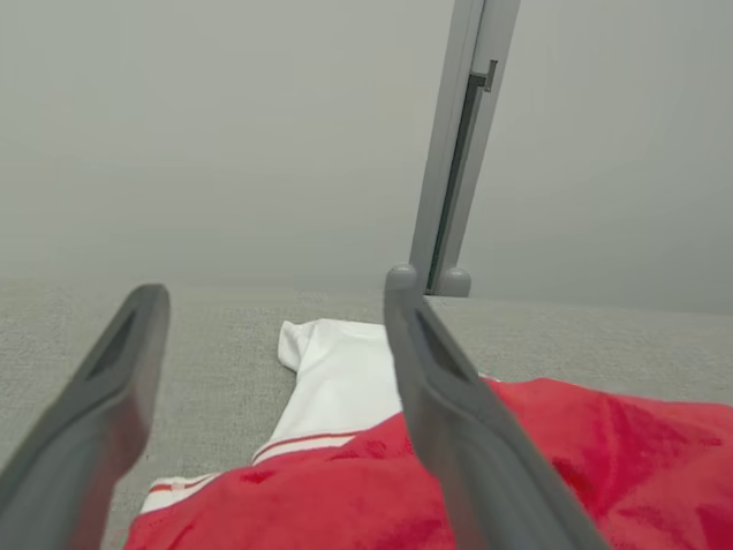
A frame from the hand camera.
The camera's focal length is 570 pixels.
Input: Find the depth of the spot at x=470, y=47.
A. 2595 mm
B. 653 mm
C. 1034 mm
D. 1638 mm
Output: B.
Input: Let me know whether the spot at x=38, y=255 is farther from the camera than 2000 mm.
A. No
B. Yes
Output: A.
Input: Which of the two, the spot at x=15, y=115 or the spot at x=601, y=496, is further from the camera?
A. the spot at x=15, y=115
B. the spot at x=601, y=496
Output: A.
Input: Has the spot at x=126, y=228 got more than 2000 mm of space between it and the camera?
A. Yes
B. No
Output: B.
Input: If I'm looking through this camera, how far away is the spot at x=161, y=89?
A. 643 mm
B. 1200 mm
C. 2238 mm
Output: A.
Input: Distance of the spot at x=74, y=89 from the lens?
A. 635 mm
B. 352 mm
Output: A.
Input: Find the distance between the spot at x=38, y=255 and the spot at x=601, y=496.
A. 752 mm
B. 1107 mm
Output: A.
